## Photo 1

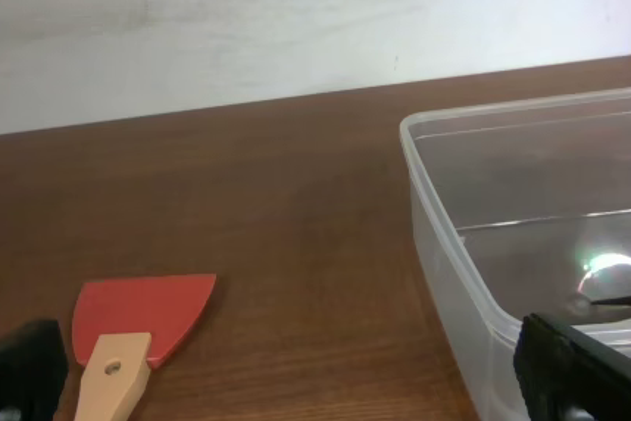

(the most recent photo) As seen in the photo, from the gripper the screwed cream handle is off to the left.
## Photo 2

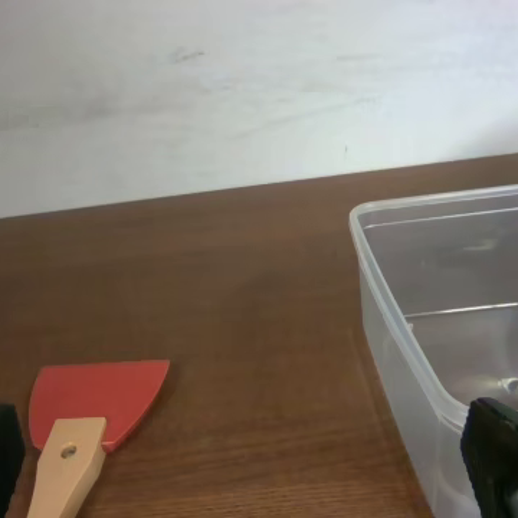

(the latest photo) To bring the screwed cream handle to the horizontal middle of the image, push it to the right.
